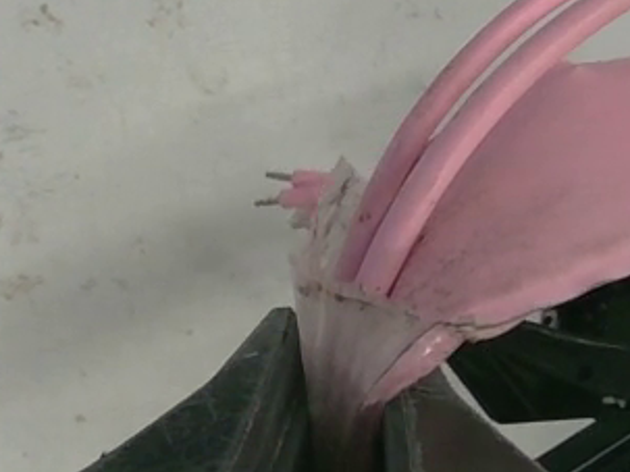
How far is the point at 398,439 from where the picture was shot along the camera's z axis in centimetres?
9.0

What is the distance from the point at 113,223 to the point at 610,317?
254mm

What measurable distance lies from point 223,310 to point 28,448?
12.3 cm

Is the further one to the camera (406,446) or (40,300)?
(40,300)

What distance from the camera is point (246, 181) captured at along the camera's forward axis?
20.37 inches

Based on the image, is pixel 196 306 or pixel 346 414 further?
pixel 196 306

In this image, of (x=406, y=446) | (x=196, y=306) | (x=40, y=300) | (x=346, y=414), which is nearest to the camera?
(x=406, y=446)

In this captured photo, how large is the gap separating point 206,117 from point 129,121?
1.76 inches

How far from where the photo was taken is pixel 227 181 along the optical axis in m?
0.51

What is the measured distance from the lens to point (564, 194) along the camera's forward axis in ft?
0.39

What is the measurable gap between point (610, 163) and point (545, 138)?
11 millimetres

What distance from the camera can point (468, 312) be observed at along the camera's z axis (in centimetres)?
11.2

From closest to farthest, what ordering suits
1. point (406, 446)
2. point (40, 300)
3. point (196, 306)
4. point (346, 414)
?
point (406, 446)
point (346, 414)
point (40, 300)
point (196, 306)

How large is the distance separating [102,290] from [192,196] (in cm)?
7.0

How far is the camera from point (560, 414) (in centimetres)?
39.2

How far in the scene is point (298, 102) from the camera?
53.7 cm

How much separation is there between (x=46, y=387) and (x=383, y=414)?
0.38 metres

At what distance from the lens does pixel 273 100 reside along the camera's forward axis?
1.733 feet

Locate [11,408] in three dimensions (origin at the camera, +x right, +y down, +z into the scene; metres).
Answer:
(-0.146, 0.084, 0.447)

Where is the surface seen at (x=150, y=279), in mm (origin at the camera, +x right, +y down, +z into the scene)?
(-86, 23, 486)

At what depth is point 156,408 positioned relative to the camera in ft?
1.59

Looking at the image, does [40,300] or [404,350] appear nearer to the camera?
[404,350]

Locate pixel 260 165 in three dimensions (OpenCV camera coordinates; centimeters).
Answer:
(-3.0, -4.1, 52.2)
